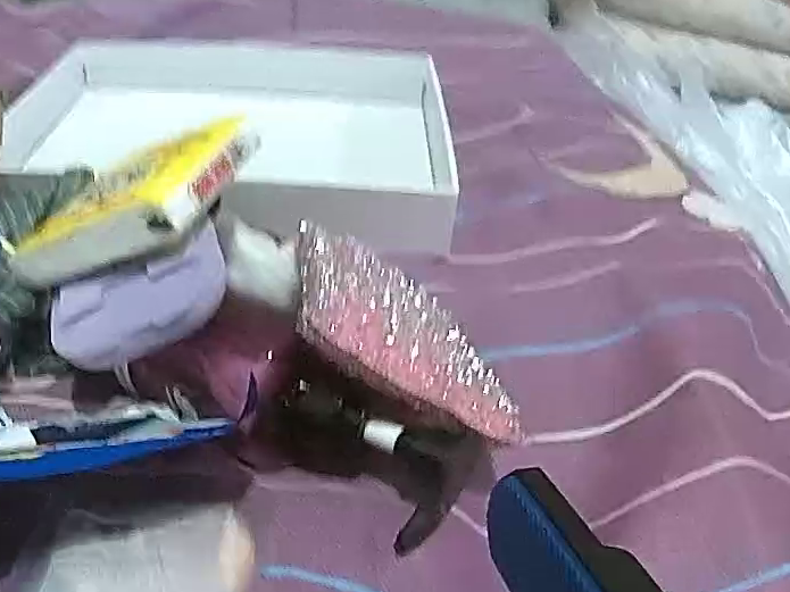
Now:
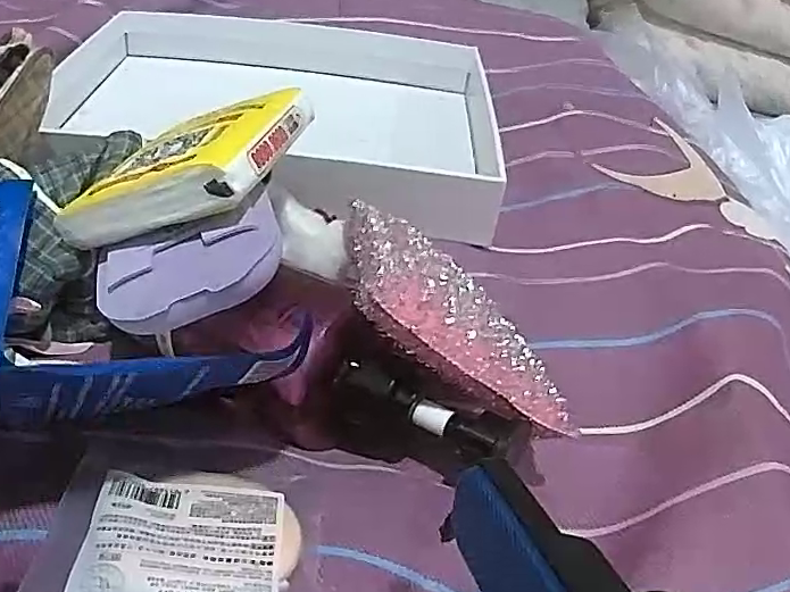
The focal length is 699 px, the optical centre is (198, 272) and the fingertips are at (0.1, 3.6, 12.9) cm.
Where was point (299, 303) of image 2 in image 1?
[246, 331]
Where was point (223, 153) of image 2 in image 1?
[164, 188]
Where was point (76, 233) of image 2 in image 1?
[30, 273]
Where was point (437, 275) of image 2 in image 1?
[379, 295]
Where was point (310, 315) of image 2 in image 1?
[257, 341]
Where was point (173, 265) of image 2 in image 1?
[121, 301]
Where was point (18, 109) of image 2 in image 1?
out of view
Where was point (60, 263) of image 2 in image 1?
[17, 303]
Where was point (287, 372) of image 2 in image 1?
[237, 398]
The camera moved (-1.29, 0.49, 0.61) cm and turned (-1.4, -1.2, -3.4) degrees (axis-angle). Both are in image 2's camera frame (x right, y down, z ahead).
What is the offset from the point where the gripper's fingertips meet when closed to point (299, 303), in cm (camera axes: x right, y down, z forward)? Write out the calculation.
In image 1: (246, 331)
Lens distortion: small
Corrected for the turn = (246, 331) rotated by (1.4, 1.2, 3.4) degrees = (258, 317)
Parallax in x = 258 − 299 = -41 px
Pixels from centre = 258 − 198 = 60 px
Depth = (focal length × move right − pixels from centre × move ahead) ÷ parallax = (699 × (-1.29) − 60 × 0.61) ÷ (-41) = (-901.71 − 36.6) ÷ (-41) = -938.31 ÷ (-41) = 22.9 cm
Right of the camera = (x − centre x) × depth ÷ focal length = (299 − 198) × 22.9 ÷ 699 = 3.3 cm
Down from the camera = (y − centre y) × depth ÷ focal length = (303 − 272) × 22.9 ÷ 699 = 1.0 cm
From the fingertips = (right, down, depth) − fingertips = (3.3, 1.0, 22.9) − (0.1, 3.6, 12.9) = (3.2, -2.6, 10.0) cm
Between the fingers? no
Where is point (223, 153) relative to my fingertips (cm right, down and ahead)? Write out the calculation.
In image 1: (164, 188)
Lens distortion: small
Corrected for the turn = (164, 188) rotated by (1.4, 1.2, 3.4) degrees = (184, 169)
Parallax in x = 184 − 223 = -39 px
Pixels from centre = 184 − 198 = -14 px
Depth = (focal length × move right − pixels from centre × move ahead) ÷ parallax = (699 × (-1.29) − (-14) × 0.61) ÷ (-39) = (-901.71 − (-8.54)) ÷ (-39) = -893.17 ÷ (-39) = 22.9 cm
Right of the camera = (x − centre x) × depth ÷ focal length = (223 − 198) × 22.9 ÷ 699 = 0.8 cm
Down from the camera = (y − centre y) × depth ÷ focal length = (153 − 272) × 22.9 ÷ 699 = -3.9 cm
From the fingertips = (right, down, depth) − fingertips = (0.8, -3.9, 22.9) − (0.1, 3.6, 12.9) = (0.7, -7.5, 10.0) cm
Between the fingers? no
